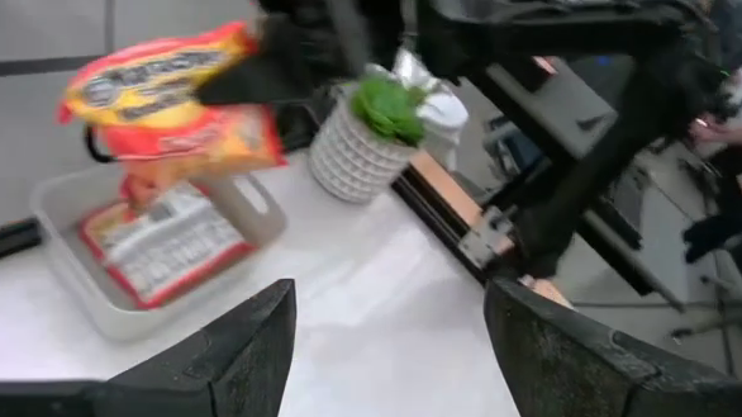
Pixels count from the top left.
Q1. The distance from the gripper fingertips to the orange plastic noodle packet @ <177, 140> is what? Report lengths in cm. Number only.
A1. 20.6

